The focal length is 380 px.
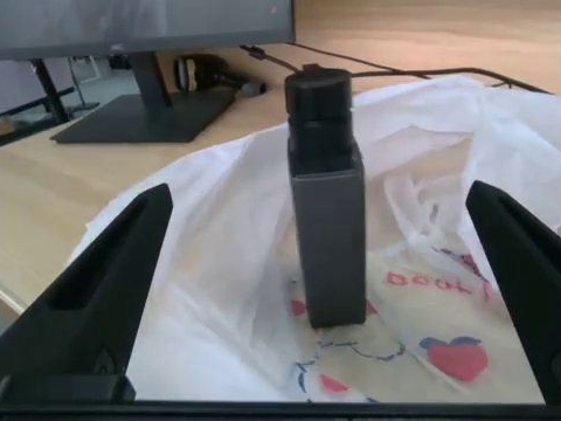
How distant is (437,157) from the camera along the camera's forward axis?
0.302m

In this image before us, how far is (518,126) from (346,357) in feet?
0.630

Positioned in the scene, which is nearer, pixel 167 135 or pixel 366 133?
pixel 366 133

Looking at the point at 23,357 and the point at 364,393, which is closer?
the point at 23,357

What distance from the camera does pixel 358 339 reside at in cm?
22.2

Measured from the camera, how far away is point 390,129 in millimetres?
308

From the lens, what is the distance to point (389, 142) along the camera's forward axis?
314 millimetres

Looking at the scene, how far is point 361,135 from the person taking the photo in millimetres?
305

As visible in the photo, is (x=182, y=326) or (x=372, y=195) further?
(x=372, y=195)

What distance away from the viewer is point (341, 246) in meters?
0.193

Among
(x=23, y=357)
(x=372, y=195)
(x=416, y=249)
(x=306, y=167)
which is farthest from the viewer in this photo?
(x=372, y=195)

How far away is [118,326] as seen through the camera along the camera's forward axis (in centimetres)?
8.7

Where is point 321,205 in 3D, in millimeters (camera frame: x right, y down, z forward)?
(20, -2, 181)

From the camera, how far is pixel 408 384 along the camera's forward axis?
195 mm

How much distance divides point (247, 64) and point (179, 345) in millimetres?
567

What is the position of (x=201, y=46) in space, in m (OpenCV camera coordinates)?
(-0.100, -0.210, 0.494)

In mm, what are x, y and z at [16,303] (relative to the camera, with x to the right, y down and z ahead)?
(-194, 69, 291)

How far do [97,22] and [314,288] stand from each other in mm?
508

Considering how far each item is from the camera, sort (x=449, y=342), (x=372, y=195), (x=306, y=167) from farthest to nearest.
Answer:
(x=372, y=195) → (x=449, y=342) → (x=306, y=167)

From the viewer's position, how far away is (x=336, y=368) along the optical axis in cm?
20.6

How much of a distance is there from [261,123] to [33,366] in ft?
1.613

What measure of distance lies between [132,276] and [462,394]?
173mm

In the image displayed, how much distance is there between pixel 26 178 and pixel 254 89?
34.5 cm
